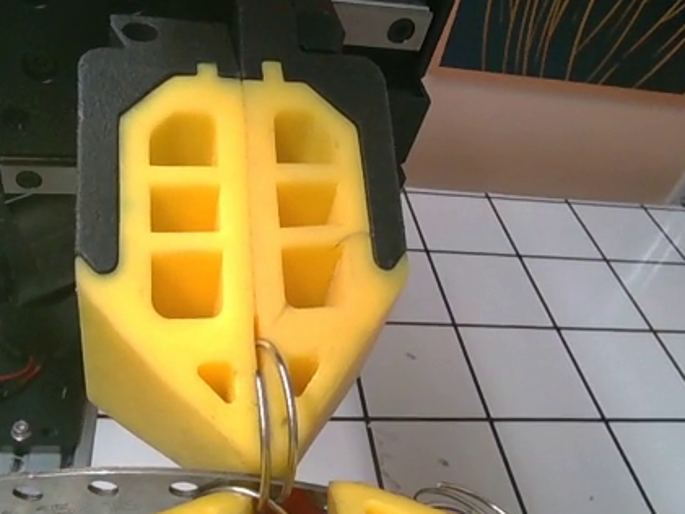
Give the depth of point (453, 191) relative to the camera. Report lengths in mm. 752
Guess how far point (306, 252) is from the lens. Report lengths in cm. 9.9
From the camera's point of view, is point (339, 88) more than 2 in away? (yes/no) Yes
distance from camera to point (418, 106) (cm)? 15.4
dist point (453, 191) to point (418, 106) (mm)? 609
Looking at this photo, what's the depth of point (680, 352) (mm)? 622
